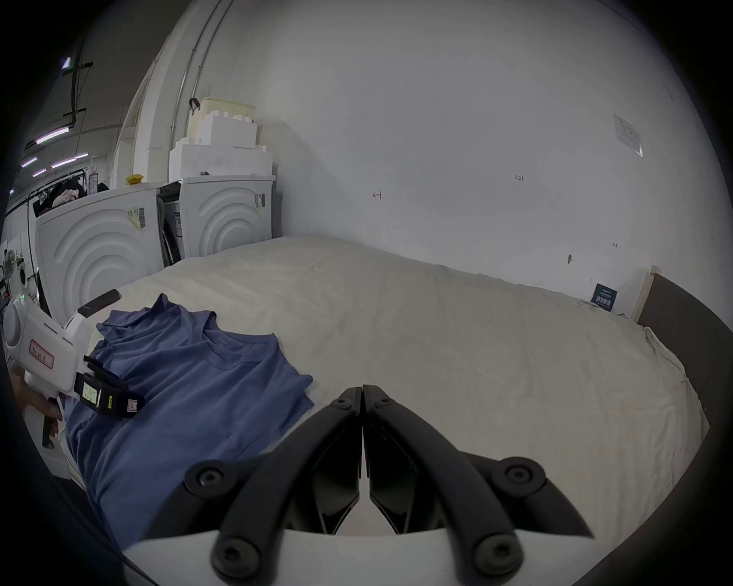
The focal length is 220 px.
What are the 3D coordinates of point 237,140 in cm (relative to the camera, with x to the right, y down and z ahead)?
(-65.4, -77.0, 78.8)

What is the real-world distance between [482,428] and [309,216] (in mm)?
1250

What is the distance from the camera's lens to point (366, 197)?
102.3cm

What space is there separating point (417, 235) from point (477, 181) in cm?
38.2

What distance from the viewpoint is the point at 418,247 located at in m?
1.01

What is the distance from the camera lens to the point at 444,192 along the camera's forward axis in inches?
34.32

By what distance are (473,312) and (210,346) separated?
0.58m

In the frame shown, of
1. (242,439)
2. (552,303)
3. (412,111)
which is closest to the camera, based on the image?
(242,439)

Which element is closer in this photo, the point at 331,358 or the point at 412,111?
the point at 331,358

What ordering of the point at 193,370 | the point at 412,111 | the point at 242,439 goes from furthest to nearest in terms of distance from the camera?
the point at 412,111 → the point at 193,370 → the point at 242,439

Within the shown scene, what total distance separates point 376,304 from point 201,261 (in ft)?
2.04

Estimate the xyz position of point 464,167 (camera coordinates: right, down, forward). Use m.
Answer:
(0.429, -0.558, 0.793)

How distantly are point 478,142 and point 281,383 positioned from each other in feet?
3.59

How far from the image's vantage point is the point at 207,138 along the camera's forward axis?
0.64 meters

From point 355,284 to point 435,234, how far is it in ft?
1.84

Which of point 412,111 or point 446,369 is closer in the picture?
point 446,369

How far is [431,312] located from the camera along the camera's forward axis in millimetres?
494

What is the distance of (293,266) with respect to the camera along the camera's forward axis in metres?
0.67

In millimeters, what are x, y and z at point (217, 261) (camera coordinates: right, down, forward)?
(-517, -111, 632)

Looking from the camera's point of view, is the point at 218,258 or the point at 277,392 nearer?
the point at 277,392

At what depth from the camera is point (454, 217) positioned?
893mm

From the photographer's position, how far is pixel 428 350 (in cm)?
36.5

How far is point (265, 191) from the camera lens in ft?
3.40
